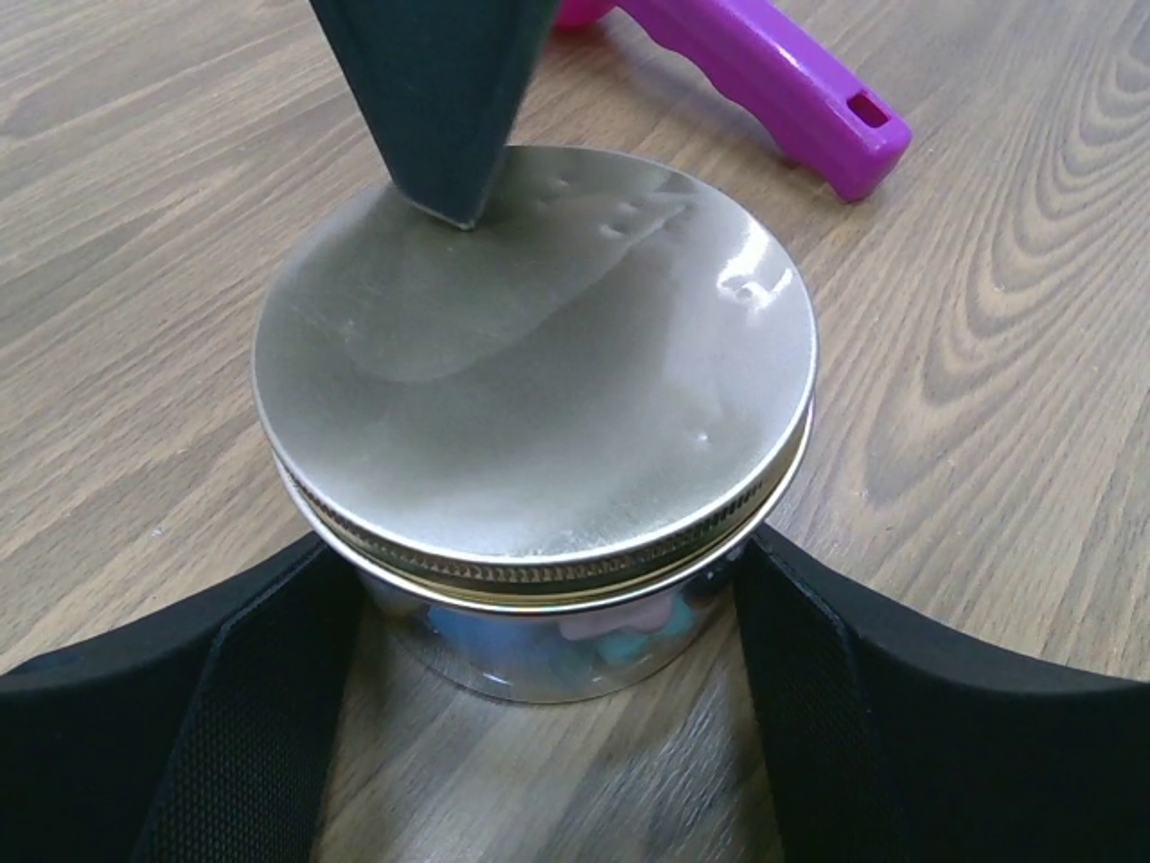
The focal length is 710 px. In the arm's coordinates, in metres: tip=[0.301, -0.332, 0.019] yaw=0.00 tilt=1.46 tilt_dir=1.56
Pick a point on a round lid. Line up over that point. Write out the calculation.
Round lid: at (552, 396)
Spot straight below the gripper: (549, 528)
Error right in the image: about 0.002 m
Error up in the image: about -0.011 m, after correcting for the viewing angle (in raw pixels, the point is above the landing spot)
Image right, in the arm's axes = (cos(yaw), sin(yaw)) = (cos(0.00), sin(0.00)) = (1.000, 0.000)
Image up, in the arm's axes = (-sin(yaw), cos(yaw)) = (0.000, 1.000)
Move = error right * image right + error up * image up = 0.002 * (1.000, 0.000) + (-0.011) * (0.000, 1.000) = (0.002, -0.011) m
New position = tip + move = (0.301, -0.332) + (0.002, -0.011) = (0.303, -0.343) m
Length of the move = sqrt(0.002^2 + (-0.011)^2) = 0.011 m
Lined up to begin with (within 0.02 m)? 0.011 < 0.02, so yes
